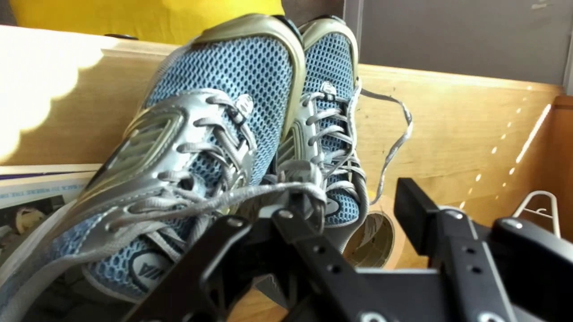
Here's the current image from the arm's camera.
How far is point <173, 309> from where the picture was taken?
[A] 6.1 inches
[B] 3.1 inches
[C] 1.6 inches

[B]

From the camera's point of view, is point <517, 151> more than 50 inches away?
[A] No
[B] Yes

[A]

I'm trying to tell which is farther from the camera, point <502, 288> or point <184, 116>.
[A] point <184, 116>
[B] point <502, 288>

[A]

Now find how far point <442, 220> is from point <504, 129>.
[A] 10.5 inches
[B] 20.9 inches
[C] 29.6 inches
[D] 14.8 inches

[B]

